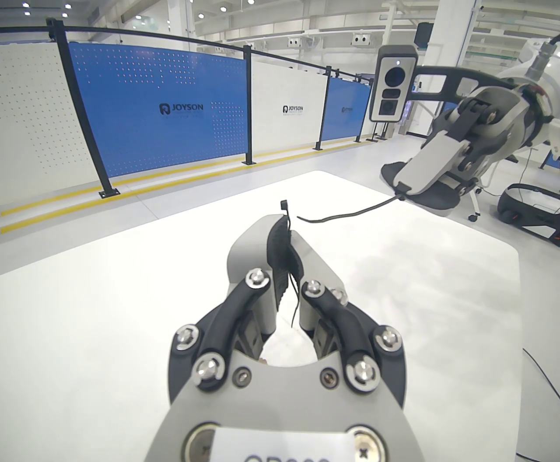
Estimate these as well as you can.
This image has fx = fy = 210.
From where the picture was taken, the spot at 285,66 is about 2.39 m away.
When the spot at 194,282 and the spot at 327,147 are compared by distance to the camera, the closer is the spot at 194,282.
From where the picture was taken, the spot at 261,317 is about 0.09 m away.
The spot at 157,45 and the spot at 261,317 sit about 2.42 m from each other.
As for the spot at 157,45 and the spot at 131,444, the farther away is the spot at 157,45.
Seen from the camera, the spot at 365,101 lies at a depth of 3.47 m.
